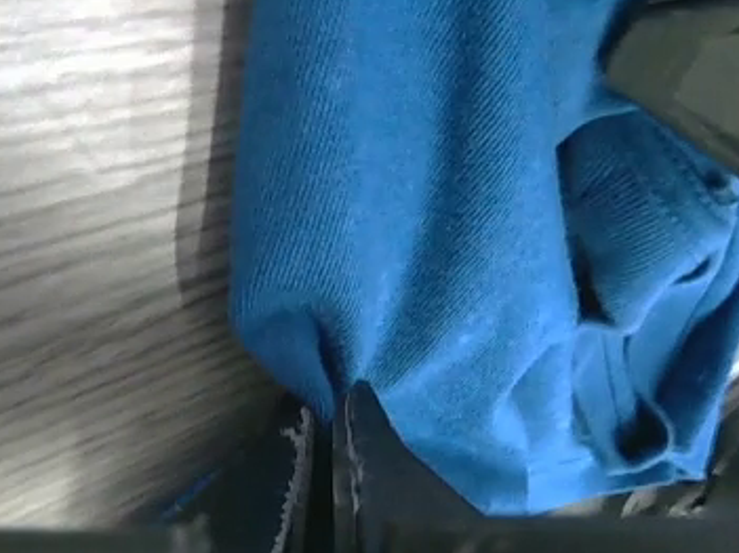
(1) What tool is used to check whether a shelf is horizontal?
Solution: A spirit level
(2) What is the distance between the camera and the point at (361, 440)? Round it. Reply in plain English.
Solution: Close to 4 inches.
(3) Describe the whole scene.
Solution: A blue ribbed cloth fills much of the view, with loose folds on the right side. Dark gripper fingers with worn edges hold it at the bottom, and another dark, angular object reaches in at the upper right. Underneath is a light grey surface with a streaky wood grain.
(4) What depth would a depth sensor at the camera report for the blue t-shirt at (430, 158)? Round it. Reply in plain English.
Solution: I'd say 5 inches.
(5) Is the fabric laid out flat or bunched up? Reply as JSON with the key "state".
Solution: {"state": "bunched up"}
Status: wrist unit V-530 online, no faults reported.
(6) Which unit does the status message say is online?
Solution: V-530
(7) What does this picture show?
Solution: A dark gripper is pinching a piece of blue fabric that lies on a pale, wood-grained surface.
